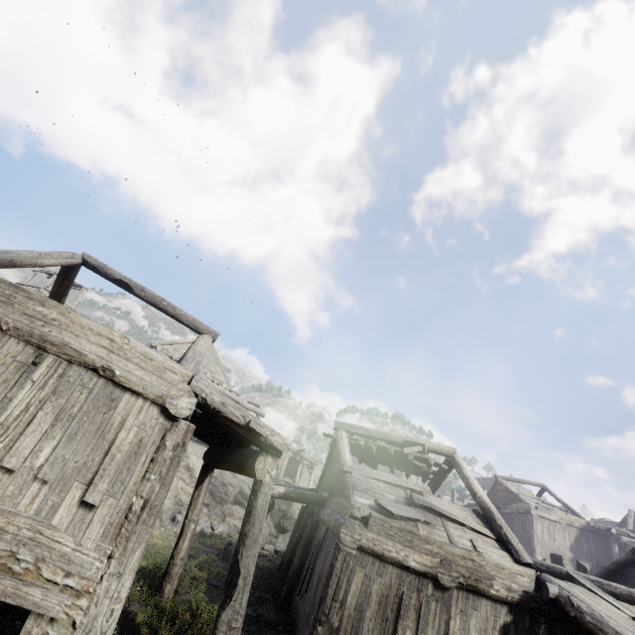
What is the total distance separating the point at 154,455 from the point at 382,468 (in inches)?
1675

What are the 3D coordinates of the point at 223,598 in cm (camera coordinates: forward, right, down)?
(542, -160, 480)

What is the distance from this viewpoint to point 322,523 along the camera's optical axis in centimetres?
1052

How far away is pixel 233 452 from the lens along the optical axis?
313 inches

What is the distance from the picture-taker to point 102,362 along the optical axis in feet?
18.3

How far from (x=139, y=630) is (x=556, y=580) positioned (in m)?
9.72

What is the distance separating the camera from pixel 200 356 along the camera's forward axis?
8445 mm

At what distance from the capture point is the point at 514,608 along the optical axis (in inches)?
301

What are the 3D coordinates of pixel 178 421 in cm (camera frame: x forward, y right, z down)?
(585, -257, 191)

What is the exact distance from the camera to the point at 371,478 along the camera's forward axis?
33.3ft

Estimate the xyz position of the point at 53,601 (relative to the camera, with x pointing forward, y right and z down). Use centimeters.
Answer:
(429, -357, 384)

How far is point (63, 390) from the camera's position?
5207 mm

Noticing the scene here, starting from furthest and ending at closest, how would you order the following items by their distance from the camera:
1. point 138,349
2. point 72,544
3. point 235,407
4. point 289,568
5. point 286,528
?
point 286,528
point 289,568
point 235,407
point 138,349
point 72,544

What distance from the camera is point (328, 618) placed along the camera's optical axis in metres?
6.91

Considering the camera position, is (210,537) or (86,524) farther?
(210,537)

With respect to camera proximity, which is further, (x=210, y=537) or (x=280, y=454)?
(x=210, y=537)

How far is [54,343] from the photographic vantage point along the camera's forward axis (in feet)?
17.4

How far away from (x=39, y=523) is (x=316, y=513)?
1030 centimetres

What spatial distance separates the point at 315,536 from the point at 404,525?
4.44 m

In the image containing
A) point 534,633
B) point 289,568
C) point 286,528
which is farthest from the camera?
point 286,528

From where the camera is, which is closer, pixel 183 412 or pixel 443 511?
pixel 183 412

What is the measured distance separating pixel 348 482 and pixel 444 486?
175 ft

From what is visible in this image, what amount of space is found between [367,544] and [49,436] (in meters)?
7.18
